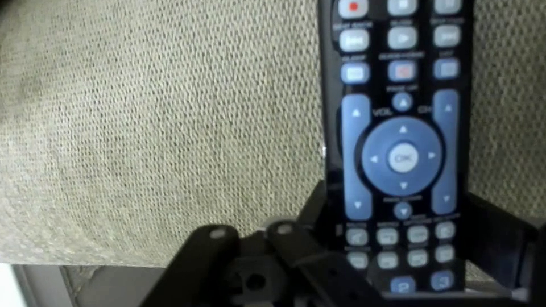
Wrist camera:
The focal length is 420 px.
- the remote near <402, 168> camera distance: 13.4 cm.
- the spot at <521, 287> camera distance: 8.5 cm.
- the spot at <203, 5> camera distance: 21.4 cm.
- the spot at <350, 165> camera distance: 13.7 cm.
- the spot at <209, 65> camera distance: 21.3 cm.
- the spot at <524, 36> camera distance: 14.7 cm.
- depth of the spot at <508, 12>: 14.8 cm.
- camera-to-spot at <341, 196> distance: 14.1 cm.
